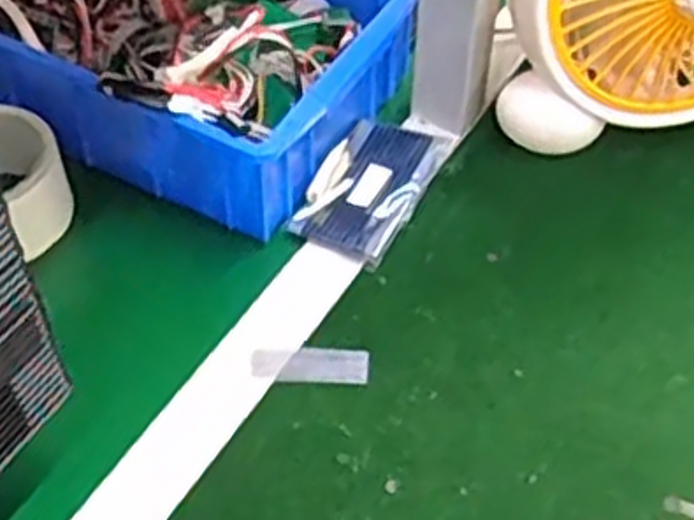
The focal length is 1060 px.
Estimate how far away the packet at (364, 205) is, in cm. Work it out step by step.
Edges: (408, 126), (330, 251)
Actual size ≈ 9.5 cm
Size in the image = sqrt((408 - 330)^2 + (251 - 126)^2) = 147 px
Distance from the camera = focal length * actual size / size in the image = 1060 * 9.5 / 147 = 68.5 cm
